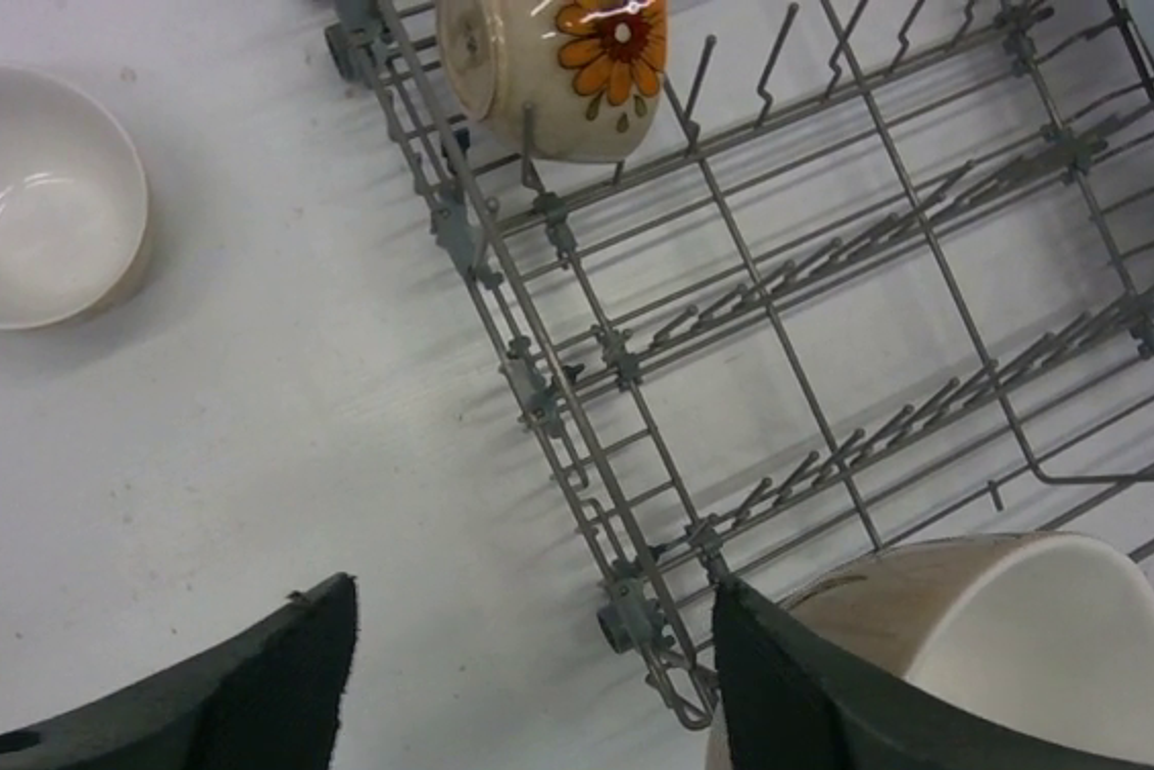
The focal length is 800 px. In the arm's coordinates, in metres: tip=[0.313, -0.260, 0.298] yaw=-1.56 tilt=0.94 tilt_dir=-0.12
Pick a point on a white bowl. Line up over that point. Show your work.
White bowl: at (23, 178)
Where the gripper would land: (453, 585)
Offset right in the picture ≈ -0.215 m
Offset up in the picture ≈ 0.200 m
Picture right, in the arm's axes = (cos(yaw), sin(yaw)) = (cos(-1.56), sin(-1.56)) = (0.011, -1.000)
Picture up, in the arm's axes = (-sin(yaw), cos(yaw)) = (1.000, 0.011)
Move = offset right · picture right + offset up · picture up = -0.215 · (0.011, -1.000) + 0.200 · (1.000, 0.011) = (0.198, 0.217) m
Target = tip + move = (0.313, -0.260) + (0.198, 0.217) = (0.511, -0.043) m
Length of the move = √(0.198² + 0.217²) = 0.294 m
Lined up already (within 0.02 m)? 0.294 ≥ 0.02, so no
